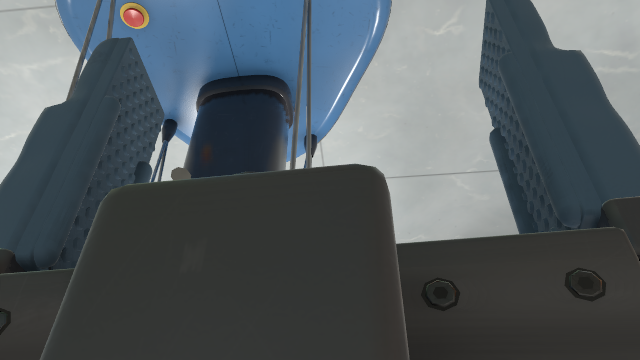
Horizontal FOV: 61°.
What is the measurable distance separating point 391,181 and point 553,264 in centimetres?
151.2

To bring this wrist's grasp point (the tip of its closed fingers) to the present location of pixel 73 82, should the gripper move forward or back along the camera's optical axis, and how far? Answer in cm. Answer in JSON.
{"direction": "forward", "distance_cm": 48.0}

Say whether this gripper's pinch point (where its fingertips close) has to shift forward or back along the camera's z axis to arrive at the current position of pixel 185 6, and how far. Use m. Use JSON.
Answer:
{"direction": "forward", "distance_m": 0.743}

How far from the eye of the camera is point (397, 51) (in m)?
1.264

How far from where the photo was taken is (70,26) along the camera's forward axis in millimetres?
928

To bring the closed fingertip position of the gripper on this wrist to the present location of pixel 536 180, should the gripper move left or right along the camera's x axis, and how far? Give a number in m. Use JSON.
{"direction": "right", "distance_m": 0.046}

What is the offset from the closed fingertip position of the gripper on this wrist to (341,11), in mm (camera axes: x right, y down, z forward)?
(38, -246, 747)

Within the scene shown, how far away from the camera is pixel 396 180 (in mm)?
1568

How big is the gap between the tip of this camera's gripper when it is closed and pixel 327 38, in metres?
0.811

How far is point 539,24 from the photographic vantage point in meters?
0.127

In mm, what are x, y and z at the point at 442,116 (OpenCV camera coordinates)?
(316, -164, 1400)

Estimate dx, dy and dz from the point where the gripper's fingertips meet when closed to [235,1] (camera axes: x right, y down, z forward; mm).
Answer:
(-136, -259, 736)

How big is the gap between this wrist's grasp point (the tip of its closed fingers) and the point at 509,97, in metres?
0.060

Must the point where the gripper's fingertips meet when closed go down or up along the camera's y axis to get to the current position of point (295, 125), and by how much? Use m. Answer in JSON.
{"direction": "up", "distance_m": 0.028}

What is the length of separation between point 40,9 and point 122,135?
4.123 feet

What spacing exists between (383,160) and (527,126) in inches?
55.66

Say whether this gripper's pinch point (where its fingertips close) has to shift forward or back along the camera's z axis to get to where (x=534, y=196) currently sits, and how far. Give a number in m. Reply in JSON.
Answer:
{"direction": "back", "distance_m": 0.042}

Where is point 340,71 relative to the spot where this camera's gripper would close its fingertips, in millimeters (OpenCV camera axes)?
(40, -163, 831)

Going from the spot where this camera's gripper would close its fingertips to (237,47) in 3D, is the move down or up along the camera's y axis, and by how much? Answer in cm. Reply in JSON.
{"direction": "up", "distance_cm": 19.8}

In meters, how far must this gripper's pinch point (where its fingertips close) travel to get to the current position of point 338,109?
0.903
